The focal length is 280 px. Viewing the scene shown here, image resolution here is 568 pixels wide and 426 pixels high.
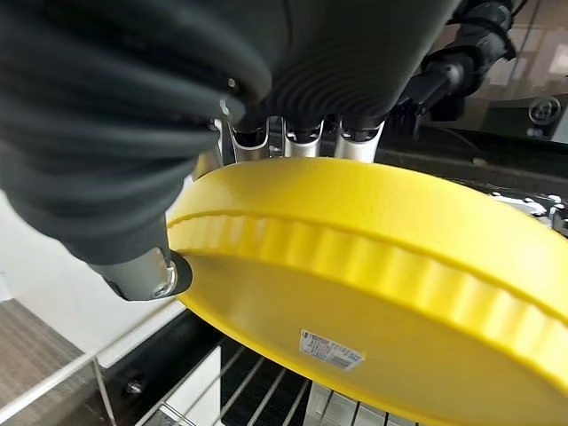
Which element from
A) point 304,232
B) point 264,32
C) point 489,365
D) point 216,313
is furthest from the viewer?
point 216,313

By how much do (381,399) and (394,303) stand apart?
0.184m

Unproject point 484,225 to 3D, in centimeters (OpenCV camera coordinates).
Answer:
(4.9, 0.0, 6.5)

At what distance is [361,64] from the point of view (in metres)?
0.063

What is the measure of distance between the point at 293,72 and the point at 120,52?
0.039 meters

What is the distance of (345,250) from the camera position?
6.9 centimetres

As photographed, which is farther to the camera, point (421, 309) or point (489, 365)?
point (489, 365)

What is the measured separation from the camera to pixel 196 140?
0.059m

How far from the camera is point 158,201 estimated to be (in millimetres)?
62

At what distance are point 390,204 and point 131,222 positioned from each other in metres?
0.060

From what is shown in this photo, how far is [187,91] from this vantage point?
5.0 cm

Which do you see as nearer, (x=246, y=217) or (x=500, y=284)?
(x=500, y=284)

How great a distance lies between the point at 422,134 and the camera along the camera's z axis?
188mm

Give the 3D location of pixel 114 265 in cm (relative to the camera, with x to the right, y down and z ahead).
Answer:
(-4.2, 1.0, 7.5)

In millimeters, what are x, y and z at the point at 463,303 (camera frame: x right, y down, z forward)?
(43, 17, 62)

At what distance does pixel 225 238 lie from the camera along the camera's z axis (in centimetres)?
8.8

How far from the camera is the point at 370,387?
19.9 centimetres

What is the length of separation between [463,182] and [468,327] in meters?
0.137

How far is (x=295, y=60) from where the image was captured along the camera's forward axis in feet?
0.203

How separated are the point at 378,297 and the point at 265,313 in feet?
0.384

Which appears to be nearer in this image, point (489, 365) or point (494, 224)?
point (494, 224)

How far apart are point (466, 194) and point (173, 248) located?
0.095 m

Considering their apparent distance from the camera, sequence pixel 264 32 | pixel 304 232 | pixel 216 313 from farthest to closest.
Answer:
pixel 216 313, pixel 304 232, pixel 264 32
